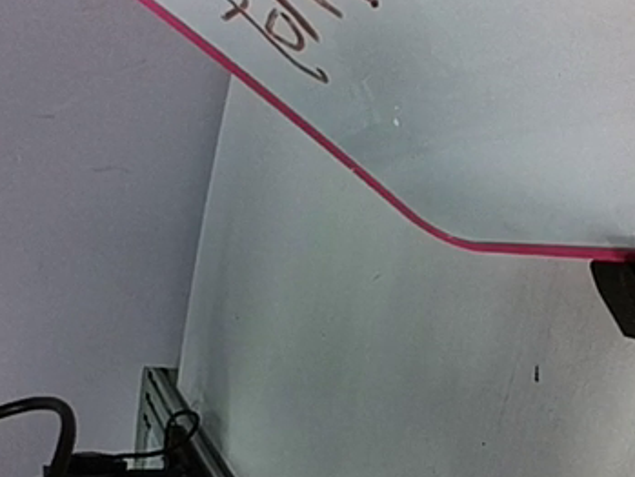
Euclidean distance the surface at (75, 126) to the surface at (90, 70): 2.4 in
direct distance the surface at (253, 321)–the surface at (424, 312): 8.8 in
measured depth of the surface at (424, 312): 12.1 in
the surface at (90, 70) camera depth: 24.0 in
